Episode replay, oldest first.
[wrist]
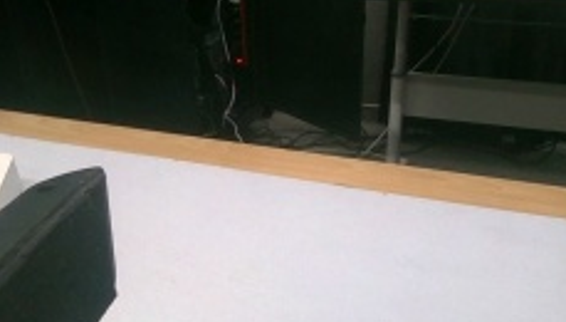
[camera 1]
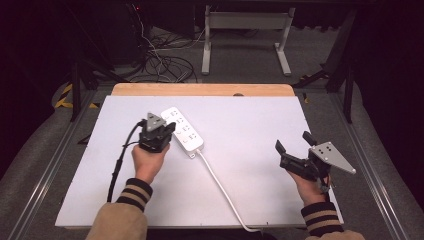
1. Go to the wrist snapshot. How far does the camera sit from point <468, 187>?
0.49 m, roughly.
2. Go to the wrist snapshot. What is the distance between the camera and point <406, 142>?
The depth is 2.29 m.
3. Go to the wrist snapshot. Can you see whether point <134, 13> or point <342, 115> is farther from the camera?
Point <342, 115>, I'd say.
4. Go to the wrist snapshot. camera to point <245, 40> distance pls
It's 2.34 m away.
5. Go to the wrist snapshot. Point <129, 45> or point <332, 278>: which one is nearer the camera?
Point <332, 278> is the nearer one.
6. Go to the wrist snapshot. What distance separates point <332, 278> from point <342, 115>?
The distance is about 1.89 m.
